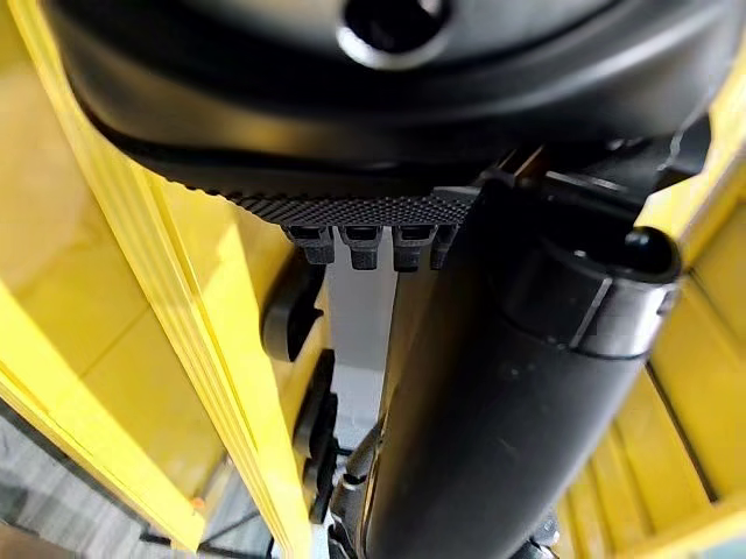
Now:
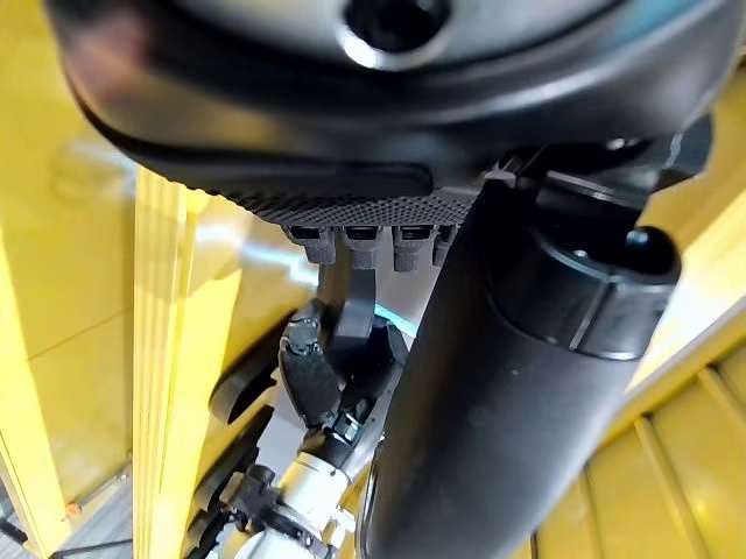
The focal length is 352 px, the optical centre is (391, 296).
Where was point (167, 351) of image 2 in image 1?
[179, 291]
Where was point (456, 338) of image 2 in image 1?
on the gripper
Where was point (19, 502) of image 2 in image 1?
[142, 513]
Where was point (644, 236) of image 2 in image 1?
on the gripper
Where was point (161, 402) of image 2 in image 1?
[206, 355]
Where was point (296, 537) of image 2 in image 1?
hidden
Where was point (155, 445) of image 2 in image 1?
[226, 406]
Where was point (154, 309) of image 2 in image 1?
[136, 240]
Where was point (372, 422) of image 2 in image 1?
hidden
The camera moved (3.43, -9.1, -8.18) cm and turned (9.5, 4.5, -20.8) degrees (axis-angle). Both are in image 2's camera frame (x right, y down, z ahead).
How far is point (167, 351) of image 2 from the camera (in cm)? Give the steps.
In image 1: (179, 291)
Lens distortion: small
Corrected for the turn = (179, 291) rotated by (-9.5, -4.5, 20.8) degrees = (148, 266)
Parallax in y = 266 - 351 = -85 px
Pixels from centre = 266 - 296 = -30 px
Depth = (focal length * move down - pixels from centre * move ahead) / parallax = (352 * (-9.1) - (-30) * (-8.18)) / (-85) = (-3203.2 - 245.4) / (-85) = -3448.6 / (-85) = 40.6 cm
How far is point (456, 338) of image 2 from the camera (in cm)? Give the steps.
In image 1: it moves with the camera, so can't triangulate
Depth by eye ≈ 6.3 cm
